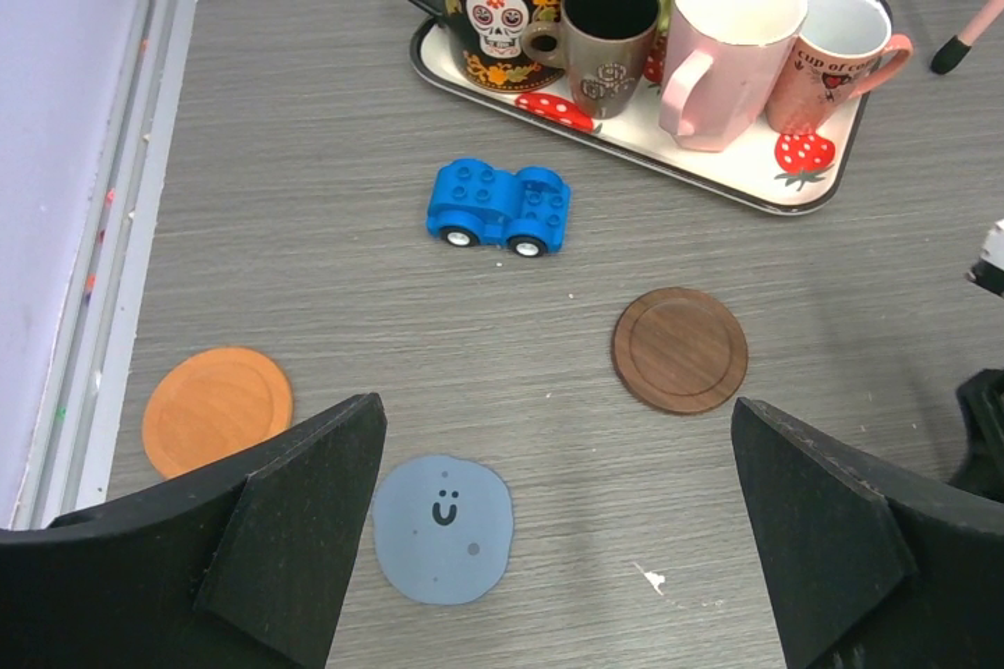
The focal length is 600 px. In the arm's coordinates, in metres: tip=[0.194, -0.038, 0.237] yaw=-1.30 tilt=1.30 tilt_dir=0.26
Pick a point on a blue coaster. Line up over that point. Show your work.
Blue coaster: pixel (442, 512)
Spot straight below the gripper: (549, 525)
Offset right in the picture ≈ -0.063 m
Offset up in the picture ≈ 0.007 m
Picture right, in the arm's axes = (cos(yaw), sin(yaw)) = (cos(-1.30), sin(-1.30)) = (0.267, -0.964)
Picture up, in the arm's axes = (-sin(yaw), cos(yaw)) = (0.964, 0.267)
Move = offset right × picture right + offset up × picture up = -0.063 × (0.267, -0.964) + 0.007 × (0.964, 0.267) = (-0.010, 0.063) m
New position = tip + move = (0.194, -0.038) + (-0.010, 0.063) = (0.184, 0.025) m
Distance to move = √((-0.010)² + 0.063²) = 0.064 m
Already lined up (within 0.02 m)? 0.064 ≥ 0.02, so no
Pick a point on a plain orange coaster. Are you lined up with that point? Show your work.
Plain orange coaster: pixel (221, 403)
Spot straight below the gripper: (549, 525)
Offset right in the picture ≈ -0.206 m
Offset up in the picture ≈ 0.072 m
Picture right, in the arm's axes = (cos(yaw), sin(yaw)) = (cos(-1.30), sin(-1.30)) = (0.267, -0.964)
Picture up, in the arm's axes = (-sin(yaw), cos(yaw)) = (0.964, 0.267)
Move = offset right × picture right + offset up × picture up = -0.206 × (0.267, -0.964) + 0.072 × (0.964, 0.267) = (0.014, 0.218) m
New position = tip + move = (0.194, -0.038) + (0.014, 0.218) = (0.208, 0.180) m
Distance to move = √(0.014² + 0.218²) = 0.218 m
Lined up (within 0.02 m)? 0.218 ≥ 0.02, so no
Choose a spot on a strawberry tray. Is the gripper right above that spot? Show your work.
Strawberry tray: pixel (742, 173)
Spot straight below the gripper: (549, 525)
Offset right in the picture ≈ 0.144 m
Offset up in the picture ≈ 0.255 m
Picture right, in the arm's axes = (cos(yaw), sin(yaw)) = (cos(-1.30), sin(-1.30)) = (0.267, -0.964)
Picture up, in the arm's axes = (-sin(yaw), cos(yaw)) = (0.964, 0.267)
Move = offset right × picture right + offset up × picture up = 0.144 × (0.267, -0.964) + 0.255 × (0.964, 0.267) = (0.284, -0.071) m
New position = tip + move = (0.194, -0.038) + (0.284, -0.071) = (0.478, -0.109) m
Distance to move = √(0.284² + (-0.071)²) = 0.293 m
Lined up (within 0.02 m)? 0.293 ≥ 0.02, so no
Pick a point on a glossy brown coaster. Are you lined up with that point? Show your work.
Glossy brown coaster: pixel (679, 347)
Spot straight below the gripper: (549, 525)
Offset right in the picture ≈ 0.085 m
Offset up in the picture ≈ 0.111 m
Picture right, in the arm's axes = (cos(yaw), sin(yaw)) = (cos(-1.30), sin(-1.30)) = (0.267, -0.964)
Picture up, in the arm's axes = (-sin(yaw), cos(yaw)) = (0.964, 0.267)
Move = offset right × picture right + offset up × picture up = 0.085 × (0.267, -0.964) + 0.111 × (0.964, 0.267) = (0.130, -0.052) m
New position = tip + move = (0.194, -0.038) + (0.130, -0.052) = (0.324, -0.090) m
Distance to move = √(0.130² + (-0.052)²) = 0.140 m
Lined up (within 0.02 m)? 0.140 ≥ 0.02, so no
